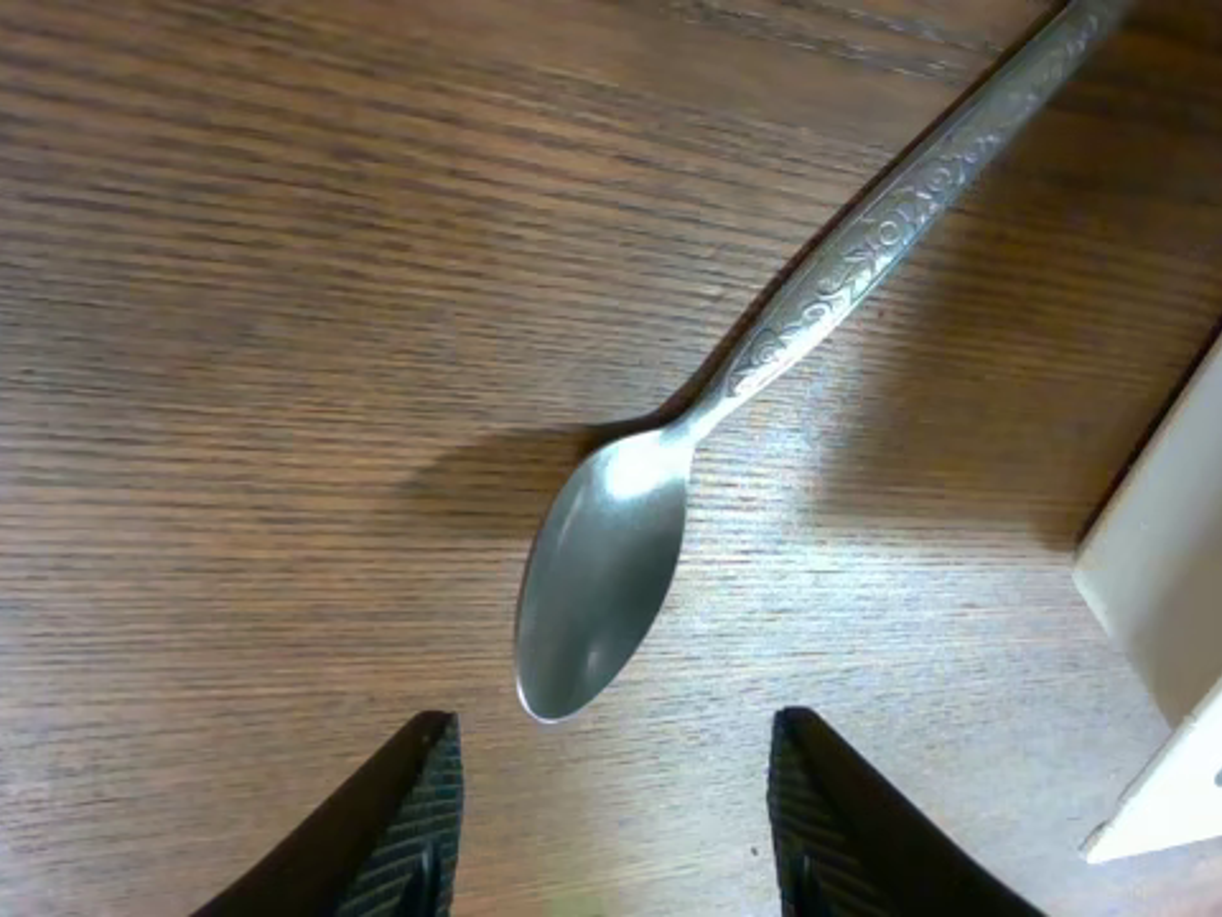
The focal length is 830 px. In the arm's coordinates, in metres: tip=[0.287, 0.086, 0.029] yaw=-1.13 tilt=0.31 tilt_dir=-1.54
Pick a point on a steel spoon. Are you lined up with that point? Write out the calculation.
Steel spoon: pixel (604, 556)
Going straight down, the gripper lands at: (546, 547)
Offset right in the image ≈ 0.009 m
Offset up in the image ≈ -0.003 m
Image right, in the arm's axes = (cos(yaw), sin(yaw)) = (cos(-1.13), sin(-1.13)) = (0.427, -0.904)
Image up, in the arm's axes = (-sin(yaw), cos(yaw)) = (0.904, 0.427)
Move = offset right × image right + offset up × image up = 0.009 × (0.427, -0.904) + (-0.003) × (0.904, 0.427) = (0.001, -0.009) m
Goal = tip + move = (0.287, 0.086) + (0.001, -0.009) = (0.288, 0.077) m
Length of the move = √(0.001² + (-0.009)²) = 0.009 m
Lined up (within 0.02 m)? 0.009 < 0.02, so yes
